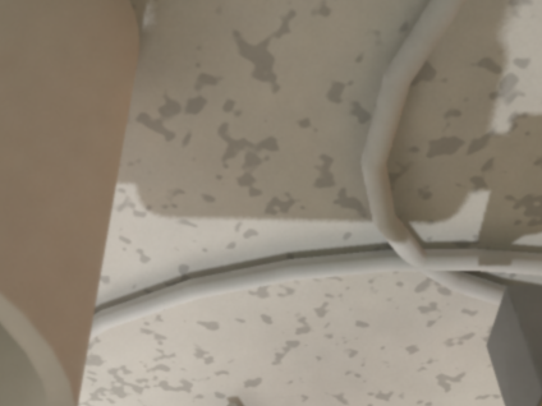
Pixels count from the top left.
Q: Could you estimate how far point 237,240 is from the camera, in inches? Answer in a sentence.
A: Relative to the camera, point 237,240 sits at a depth of 7.0 in.
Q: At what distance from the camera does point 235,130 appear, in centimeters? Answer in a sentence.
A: The depth of point 235,130 is 15.2 cm.
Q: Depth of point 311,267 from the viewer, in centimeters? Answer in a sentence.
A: Along the camera's viewing axis, point 311,267 is 17.5 cm out.
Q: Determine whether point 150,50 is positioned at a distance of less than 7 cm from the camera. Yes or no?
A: No.
